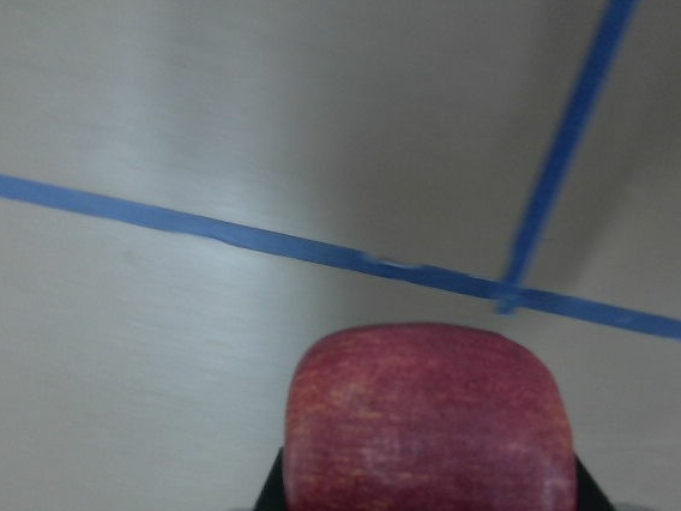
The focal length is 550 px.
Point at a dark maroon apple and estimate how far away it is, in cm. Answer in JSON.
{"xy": [429, 442], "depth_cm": 11.7}
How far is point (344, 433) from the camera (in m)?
0.120
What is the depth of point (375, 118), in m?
0.208
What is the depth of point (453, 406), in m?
0.121
